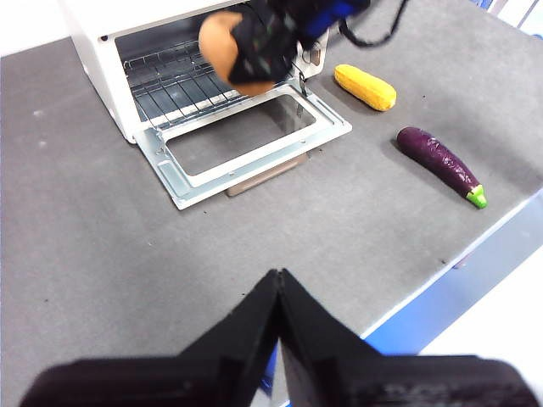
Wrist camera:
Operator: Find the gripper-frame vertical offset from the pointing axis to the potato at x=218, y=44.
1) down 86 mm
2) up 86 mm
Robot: 2
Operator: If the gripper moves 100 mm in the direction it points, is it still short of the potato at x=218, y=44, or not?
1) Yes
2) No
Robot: 1
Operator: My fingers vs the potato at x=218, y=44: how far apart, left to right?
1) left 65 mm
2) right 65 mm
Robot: 1
